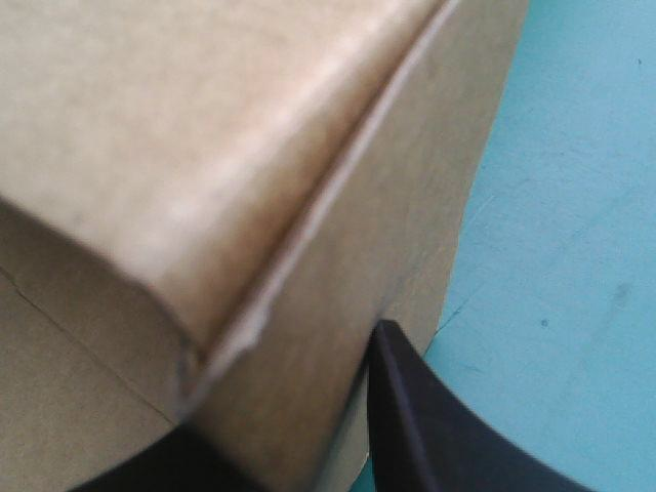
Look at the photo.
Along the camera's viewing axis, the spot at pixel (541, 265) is 23.0cm out.
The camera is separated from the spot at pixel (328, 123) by 7.2cm.
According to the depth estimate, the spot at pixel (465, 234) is 24.2cm from the camera.
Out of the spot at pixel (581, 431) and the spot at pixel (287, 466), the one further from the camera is the spot at pixel (581, 431).
